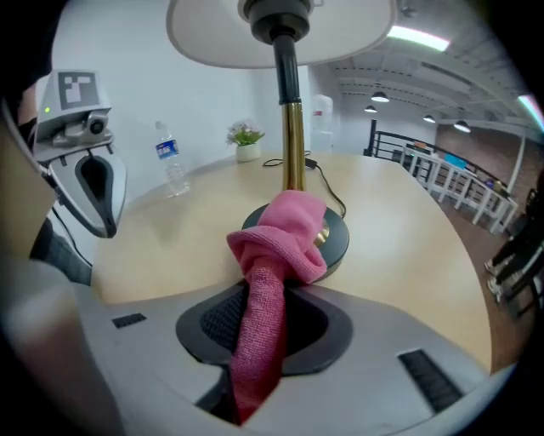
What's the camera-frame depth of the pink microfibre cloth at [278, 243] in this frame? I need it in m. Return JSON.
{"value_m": 0.09}
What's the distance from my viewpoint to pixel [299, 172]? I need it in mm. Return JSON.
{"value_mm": 111}
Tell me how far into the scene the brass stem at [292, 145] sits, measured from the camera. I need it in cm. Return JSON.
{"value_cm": 10}
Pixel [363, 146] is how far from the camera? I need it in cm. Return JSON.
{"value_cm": 402}
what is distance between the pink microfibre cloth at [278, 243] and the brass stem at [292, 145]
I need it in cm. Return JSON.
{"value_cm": 8}
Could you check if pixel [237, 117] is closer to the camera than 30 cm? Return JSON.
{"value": false}
